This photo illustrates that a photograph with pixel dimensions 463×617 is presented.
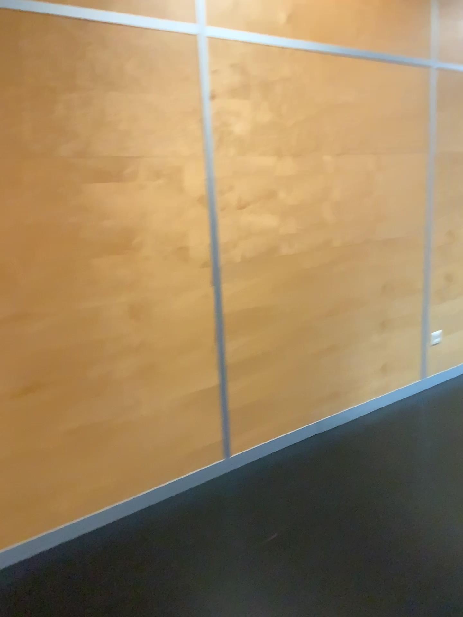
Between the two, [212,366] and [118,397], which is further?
[212,366]

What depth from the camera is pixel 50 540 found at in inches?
83.3

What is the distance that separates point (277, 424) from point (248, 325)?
0.62 metres

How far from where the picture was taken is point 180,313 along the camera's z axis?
7.74 ft

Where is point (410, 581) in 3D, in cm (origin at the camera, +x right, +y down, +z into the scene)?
(64, 100, 184)

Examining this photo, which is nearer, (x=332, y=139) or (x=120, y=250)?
(x=120, y=250)

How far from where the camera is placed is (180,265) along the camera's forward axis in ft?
7.62

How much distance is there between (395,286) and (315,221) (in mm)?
849

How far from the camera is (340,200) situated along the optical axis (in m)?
2.88

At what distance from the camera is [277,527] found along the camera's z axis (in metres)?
2.18

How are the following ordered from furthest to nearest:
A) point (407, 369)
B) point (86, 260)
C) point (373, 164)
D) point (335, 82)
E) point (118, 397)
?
point (407, 369) > point (373, 164) > point (335, 82) > point (118, 397) > point (86, 260)

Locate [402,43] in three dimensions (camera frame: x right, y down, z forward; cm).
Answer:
(100, -150, 299)

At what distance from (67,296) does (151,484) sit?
98 cm

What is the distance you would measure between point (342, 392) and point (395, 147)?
152 cm

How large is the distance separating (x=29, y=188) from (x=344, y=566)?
6.00 feet

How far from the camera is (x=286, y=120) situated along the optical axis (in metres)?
2.57

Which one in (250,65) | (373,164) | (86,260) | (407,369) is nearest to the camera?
(86,260)

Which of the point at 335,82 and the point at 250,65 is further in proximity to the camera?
the point at 335,82

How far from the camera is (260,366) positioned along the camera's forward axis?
270cm

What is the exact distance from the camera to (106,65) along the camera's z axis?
6.52ft

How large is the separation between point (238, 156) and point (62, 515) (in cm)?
177

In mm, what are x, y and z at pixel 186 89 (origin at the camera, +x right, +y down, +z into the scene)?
(-193, -916, 2213)

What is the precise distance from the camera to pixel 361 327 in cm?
314
